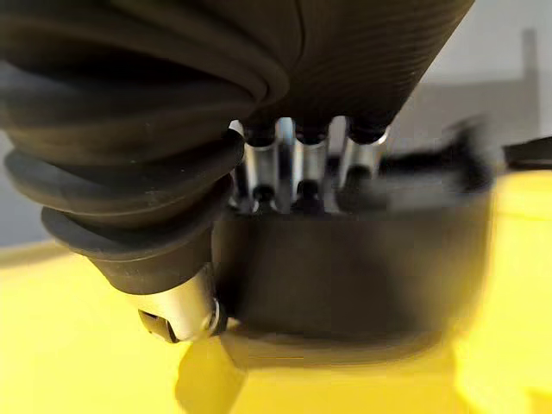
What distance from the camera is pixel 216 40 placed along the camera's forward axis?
4.4 cm

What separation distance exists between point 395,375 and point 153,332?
92 millimetres

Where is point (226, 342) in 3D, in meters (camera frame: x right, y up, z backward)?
(-0.021, -0.061, -0.128)

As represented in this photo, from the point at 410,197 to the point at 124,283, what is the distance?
4.31 inches

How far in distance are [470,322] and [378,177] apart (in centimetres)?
7.7

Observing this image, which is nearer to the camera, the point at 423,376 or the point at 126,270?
the point at 126,270

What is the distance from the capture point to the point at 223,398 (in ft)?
0.341

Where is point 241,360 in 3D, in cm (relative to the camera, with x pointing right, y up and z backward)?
(-1.3, -6.3, -11.7)

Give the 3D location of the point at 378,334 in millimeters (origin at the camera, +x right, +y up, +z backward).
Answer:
(45, -48, -109)

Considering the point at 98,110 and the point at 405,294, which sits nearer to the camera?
the point at 98,110

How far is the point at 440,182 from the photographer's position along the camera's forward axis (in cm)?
11.7

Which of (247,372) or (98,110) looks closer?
(98,110)

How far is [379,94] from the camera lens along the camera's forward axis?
0.237 feet

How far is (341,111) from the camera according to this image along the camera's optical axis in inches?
3.29

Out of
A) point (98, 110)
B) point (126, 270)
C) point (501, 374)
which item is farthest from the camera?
point (501, 374)

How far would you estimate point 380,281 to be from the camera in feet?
0.351

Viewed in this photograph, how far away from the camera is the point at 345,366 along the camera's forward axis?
106mm

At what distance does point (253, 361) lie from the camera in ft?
0.377

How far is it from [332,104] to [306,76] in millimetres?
16

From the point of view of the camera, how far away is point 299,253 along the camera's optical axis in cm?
10.9

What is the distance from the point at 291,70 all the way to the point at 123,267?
0.062m

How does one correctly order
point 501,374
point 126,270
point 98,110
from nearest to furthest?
point 98,110
point 126,270
point 501,374

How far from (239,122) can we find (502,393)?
132mm
